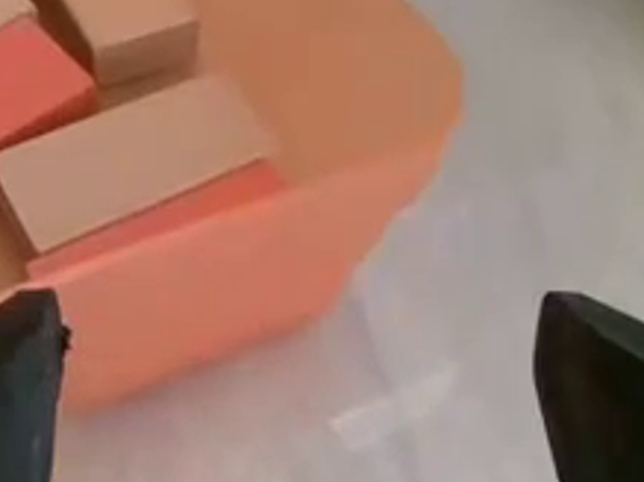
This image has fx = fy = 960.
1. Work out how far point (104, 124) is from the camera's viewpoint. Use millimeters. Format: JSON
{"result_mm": 212}
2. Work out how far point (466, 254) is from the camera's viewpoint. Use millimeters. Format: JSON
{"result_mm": 233}
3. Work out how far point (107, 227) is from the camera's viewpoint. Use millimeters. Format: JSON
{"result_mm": 198}
